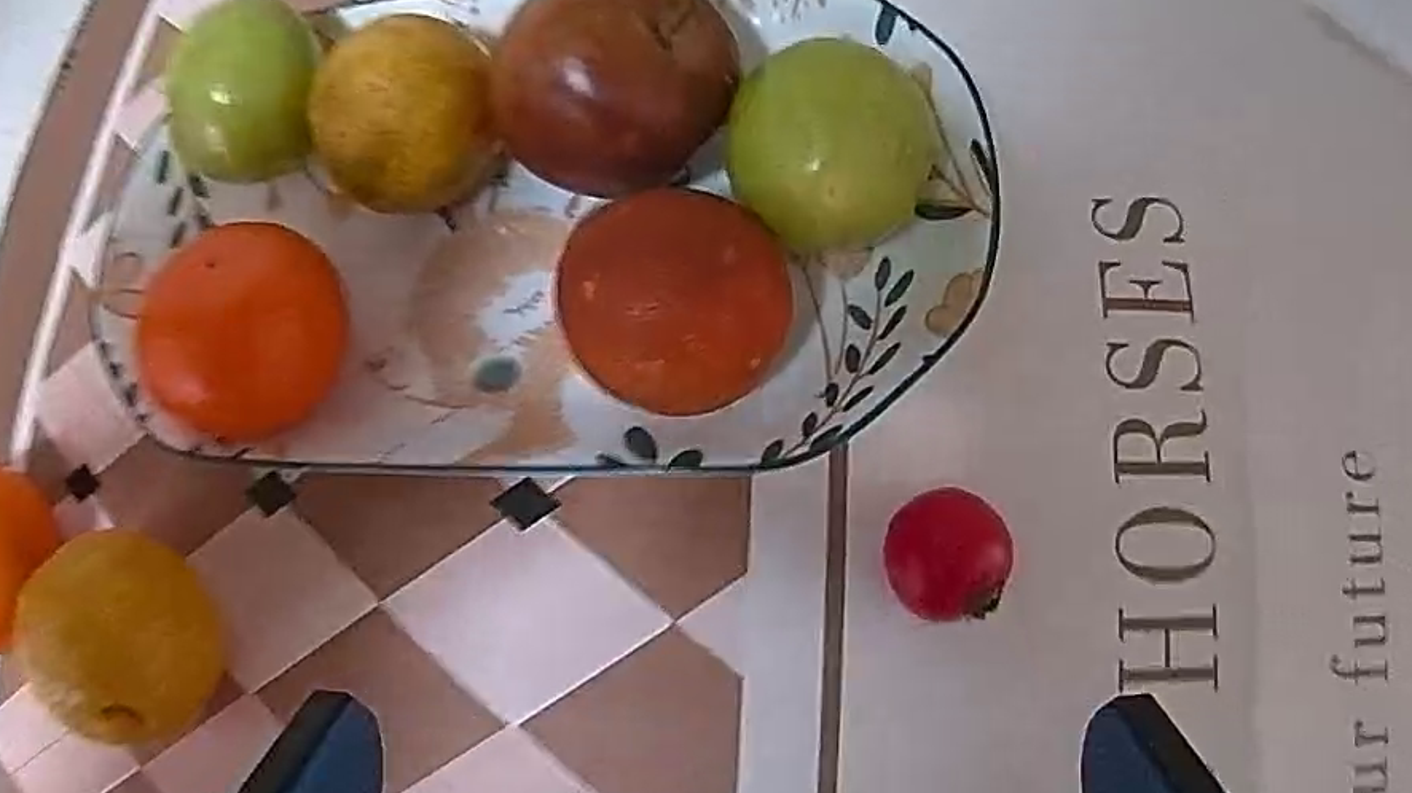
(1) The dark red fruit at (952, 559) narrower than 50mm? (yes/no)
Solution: Yes.
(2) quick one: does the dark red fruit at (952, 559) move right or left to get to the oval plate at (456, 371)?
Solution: left
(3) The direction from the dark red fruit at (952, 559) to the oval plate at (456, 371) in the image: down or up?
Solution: up
